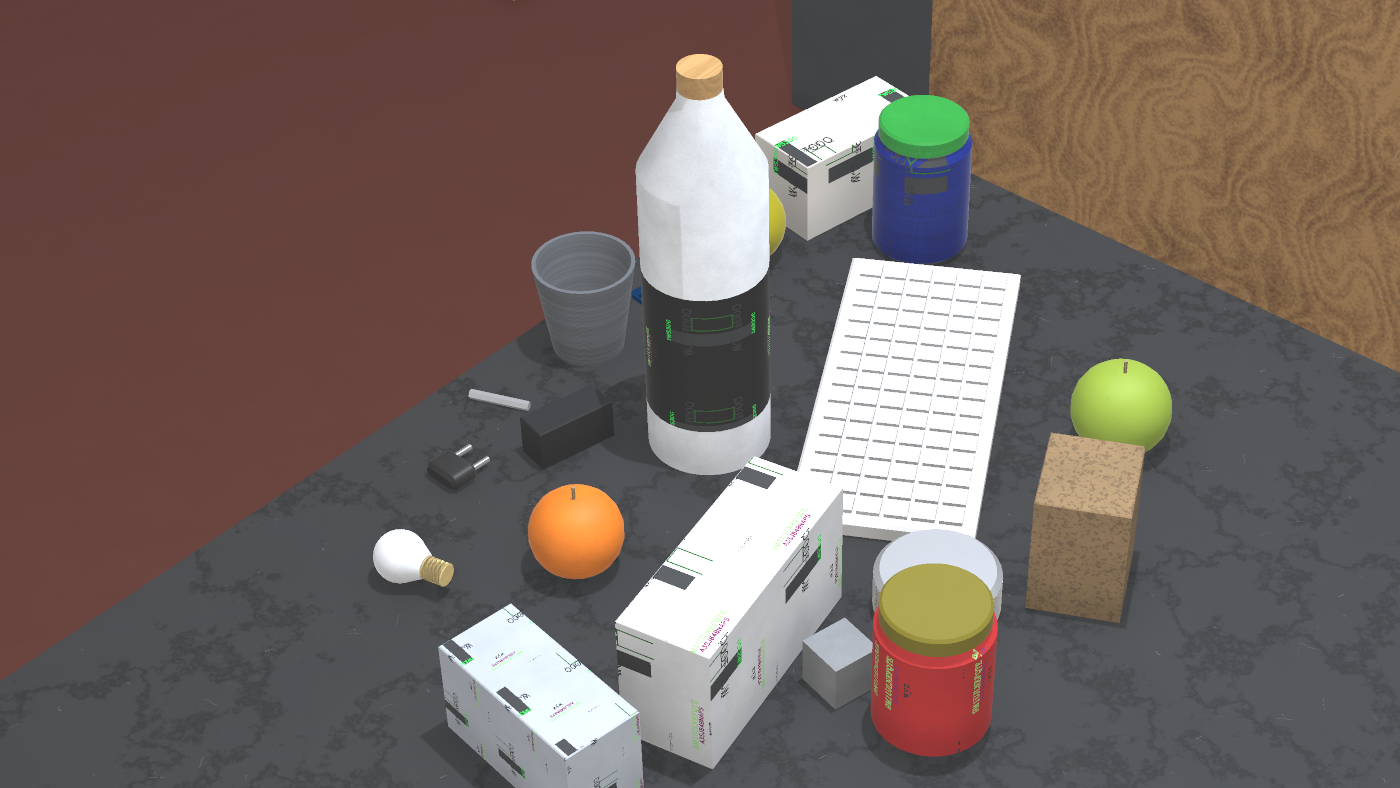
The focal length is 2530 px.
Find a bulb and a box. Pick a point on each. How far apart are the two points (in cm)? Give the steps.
Bulb: pixel (409, 559), depth ≈ 168.9 cm
Box: pixel (827, 157), depth ≈ 196.6 cm
Offset in the image plane ≈ 41.4 cm
Depth offset = 196.6 - 168.9 = 27.7 cm
Distance = sqrt(offset in the image plane^2 + depth offset^2) = sqrt(41.4^2 + 27.7^2) = 49.8 cm
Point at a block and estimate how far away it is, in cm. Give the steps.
Location: (838, 663)
Edges: (820, 631), (857, 696)
Size in the image = sqrt((857 - 820)^2 + (696 - 631)^2) = 75 px
True size ≈ 4.8 cm
Depth = focal length * true size / size in the image = 2530 * 4.8 / 75 = 161.9 cm
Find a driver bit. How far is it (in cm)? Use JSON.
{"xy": [499, 400], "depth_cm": 185.0}
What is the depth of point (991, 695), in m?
1.575
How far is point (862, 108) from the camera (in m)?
2.017
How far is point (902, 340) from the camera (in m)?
1.874
